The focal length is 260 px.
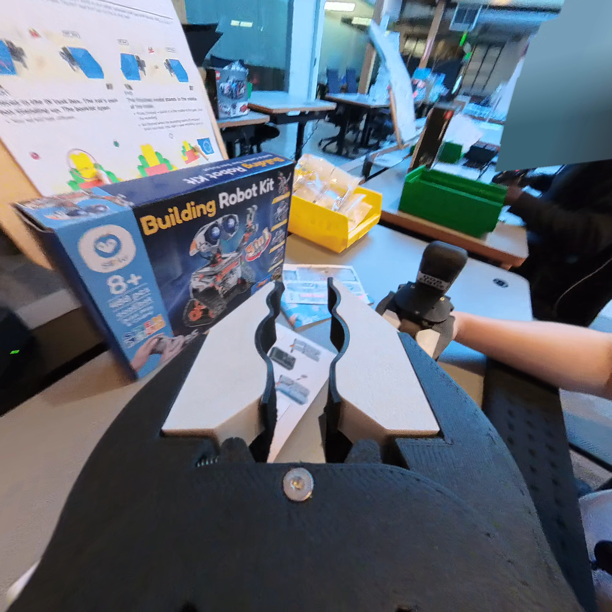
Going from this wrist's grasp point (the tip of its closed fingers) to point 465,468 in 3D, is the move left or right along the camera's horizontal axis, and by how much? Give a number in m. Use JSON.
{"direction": "right", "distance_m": 0.035}

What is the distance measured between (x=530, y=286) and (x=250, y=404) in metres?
1.334

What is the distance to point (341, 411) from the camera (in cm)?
7.0

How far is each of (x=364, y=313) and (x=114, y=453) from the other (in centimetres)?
8.7

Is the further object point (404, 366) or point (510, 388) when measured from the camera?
point (510, 388)

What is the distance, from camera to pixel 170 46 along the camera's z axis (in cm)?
35.7

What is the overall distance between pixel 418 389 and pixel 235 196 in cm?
32.4

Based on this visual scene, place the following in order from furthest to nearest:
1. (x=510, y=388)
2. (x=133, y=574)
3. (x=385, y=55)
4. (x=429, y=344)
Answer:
(x=385, y=55) > (x=510, y=388) > (x=429, y=344) > (x=133, y=574)

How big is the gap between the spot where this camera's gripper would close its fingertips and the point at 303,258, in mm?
468

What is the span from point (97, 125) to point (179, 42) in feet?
0.641

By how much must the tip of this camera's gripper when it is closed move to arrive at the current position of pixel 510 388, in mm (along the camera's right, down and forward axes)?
(305, 137, 231)

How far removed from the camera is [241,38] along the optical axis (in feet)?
13.781

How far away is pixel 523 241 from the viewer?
0.789 metres

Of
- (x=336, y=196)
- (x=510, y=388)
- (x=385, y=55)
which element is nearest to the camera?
(x=510, y=388)

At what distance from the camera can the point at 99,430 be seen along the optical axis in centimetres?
29.6

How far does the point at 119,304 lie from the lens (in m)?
0.265

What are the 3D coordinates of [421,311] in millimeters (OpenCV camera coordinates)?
(152, 7, 336)

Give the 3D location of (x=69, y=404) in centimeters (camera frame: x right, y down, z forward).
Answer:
(-28.8, 12.0, 31.2)

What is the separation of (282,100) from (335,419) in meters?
3.252

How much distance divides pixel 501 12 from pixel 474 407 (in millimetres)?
7859

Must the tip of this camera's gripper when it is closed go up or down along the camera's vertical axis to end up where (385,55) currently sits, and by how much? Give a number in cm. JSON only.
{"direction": "up", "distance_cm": 100.2}

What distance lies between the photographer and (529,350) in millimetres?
368

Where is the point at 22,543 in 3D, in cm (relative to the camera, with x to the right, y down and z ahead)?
(-24.8, 20.8, 22.4)

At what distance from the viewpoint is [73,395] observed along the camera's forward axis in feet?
1.052

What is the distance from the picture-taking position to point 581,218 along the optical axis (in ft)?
2.577

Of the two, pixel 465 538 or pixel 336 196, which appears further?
pixel 336 196

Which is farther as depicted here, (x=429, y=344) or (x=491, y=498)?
(x=429, y=344)
